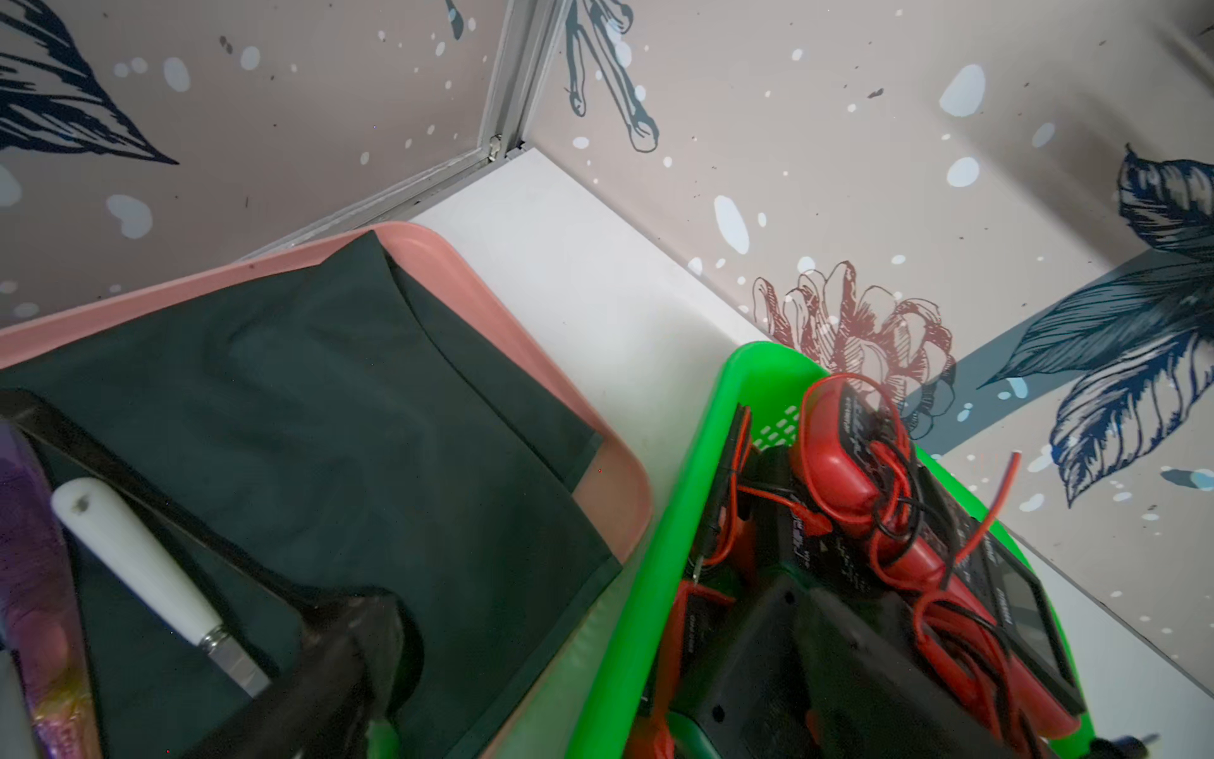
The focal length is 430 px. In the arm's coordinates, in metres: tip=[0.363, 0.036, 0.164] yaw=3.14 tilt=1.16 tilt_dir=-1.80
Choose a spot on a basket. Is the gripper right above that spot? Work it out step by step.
Basket: pixel (765, 377)
Where the gripper would land: (463, 663)
Offset right in the picture ~ 0.149 m
Offset up in the picture ~ 0.143 m
Picture right, in the arm's axes = (cos(yaw), sin(yaw)) = (cos(3.14), sin(3.14)) = (-1.000, 0.002)
Picture up, in the arm's axes = (-sin(yaw), cos(yaw)) = (-0.002, -1.000)
Move = offset right * picture right + offset up * picture up = 0.149 * (-1.000, 0.002) + 0.143 * (-0.002, -1.000) = (-0.149, -0.143) m
Goal = tip + move = (0.363, 0.036) + (-0.149, -0.143) = (0.214, -0.107) m
Length of the move = sqrt((-0.149)**2 + (-0.143)**2) = 0.207 m
Lined up (within 0.02 m)? 0.207 >= 0.02, so no
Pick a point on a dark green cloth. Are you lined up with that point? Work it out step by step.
Dark green cloth: pixel (318, 409)
Where the gripper would land: (463, 663)
Offset right in the picture ~ -0.094 m
Offset up in the picture ~ 0.102 m
Picture right, in the arm's axes = (cos(yaw), sin(yaw)) = (cos(3.14), sin(3.14)) = (-1.000, 0.002)
Picture up, in the arm's axes = (-sin(yaw), cos(yaw)) = (-0.002, -1.000)
Move = offset right * picture right + offset up * picture up = -0.094 * (-1.000, 0.002) + 0.102 * (-0.002, -1.000) = (0.094, -0.102) m
Goal = tip + move = (0.363, 0.036) + (0.094, -0.102) = (0.457, -0.066) m
Length of the move = sqrt(0.094**2 + (-0.102)**2) = 0.139 m
Lined up (within 0.02 m)? 0.139 >= 0.02, so no
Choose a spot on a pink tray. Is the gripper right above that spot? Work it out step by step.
Pink tray: pixel (613, 496)
Where the gripper would land: (463, 663)
Offset right in the picture ~ 0.083 m
Offset up in the picture ~ 0.089 m
Picture right, in the arm's axes = (cos(yaw), sin(yaw)) = (cos(3.14), sin(3.14)) = (-1.000, 0.002)
Picture up, in the arm's axes = (-sin(yaw), cos(yaw)) = (-0.002, -1.000)
Move = offset right * picture right + offset up * picture up = 0.083 * (-1.000, 0.002) + 0.089 * (-0.002, -1.000) = (-0.083, -0.089) m
Goal = tip + move = (0.363, 0.036) + (-0.083, -0.089) = (0.280, -0.053) m
Length of the move = sqrt((-0.083)**2 + (-0.089)**2) = 0.122 m
Lined up (within 0.02 m)? 0.122 >= 0.02, so no
